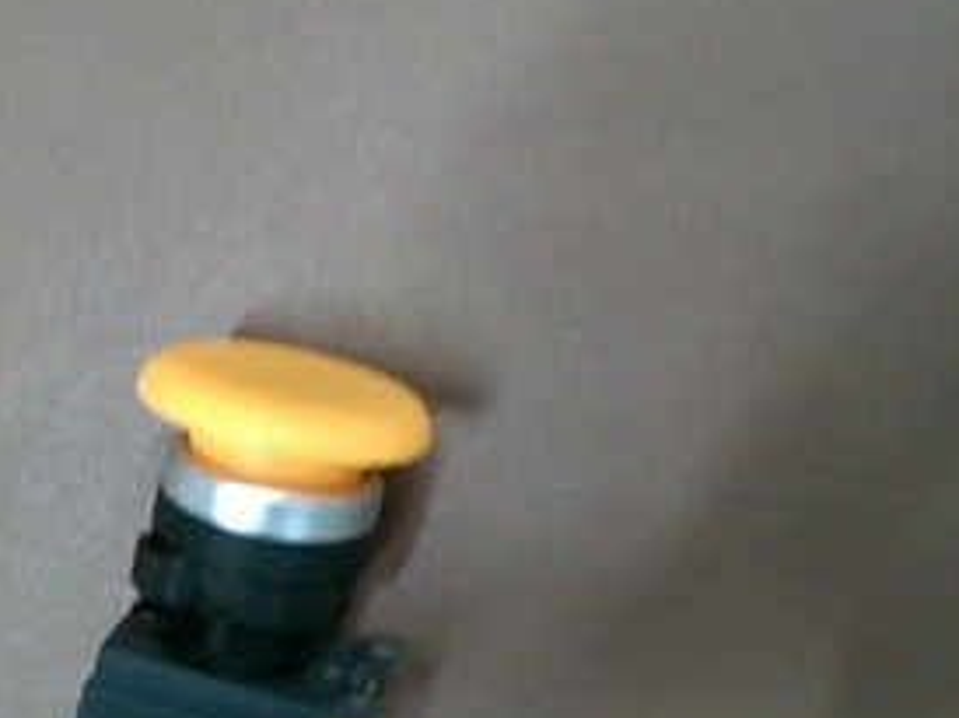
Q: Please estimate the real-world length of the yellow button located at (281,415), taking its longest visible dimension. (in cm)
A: approximately 3.8 cm
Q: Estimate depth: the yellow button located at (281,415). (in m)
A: approximately 0.166 m
